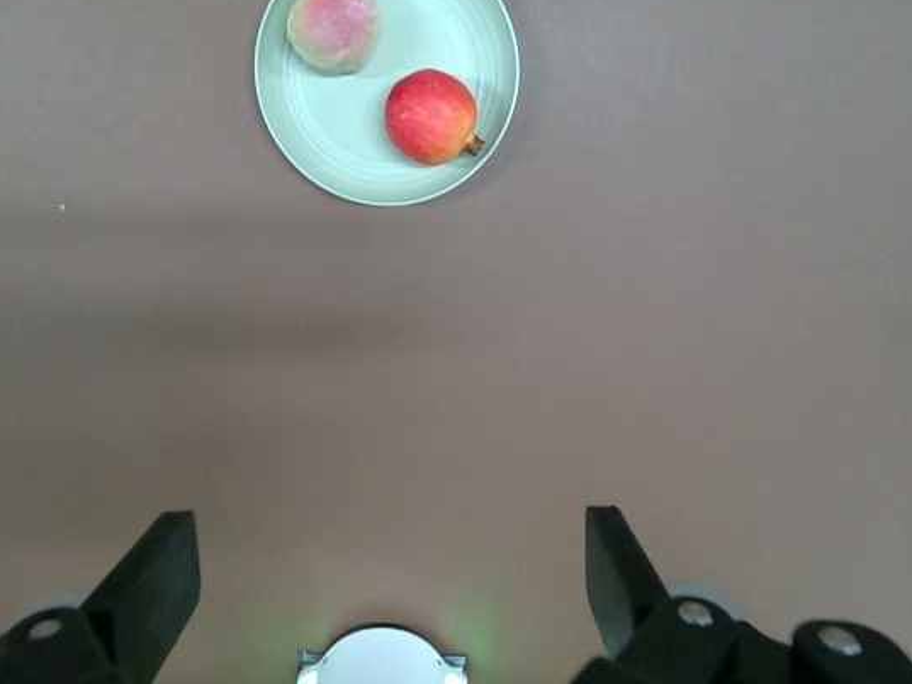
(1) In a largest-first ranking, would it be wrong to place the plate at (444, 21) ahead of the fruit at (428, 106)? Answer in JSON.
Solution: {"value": "no"}
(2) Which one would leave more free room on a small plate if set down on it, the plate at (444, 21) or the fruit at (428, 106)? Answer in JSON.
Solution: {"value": "the fruit"}
